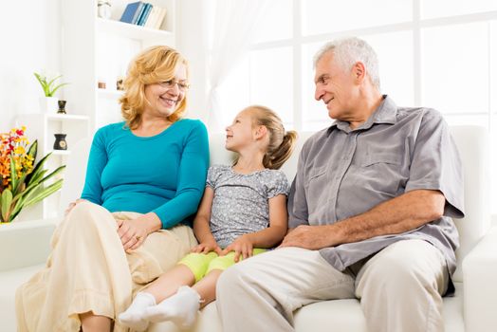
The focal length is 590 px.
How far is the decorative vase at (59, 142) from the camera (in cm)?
392.4
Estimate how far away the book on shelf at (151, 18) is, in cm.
452.3
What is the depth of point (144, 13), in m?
4.449
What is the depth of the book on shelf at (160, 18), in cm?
458.2
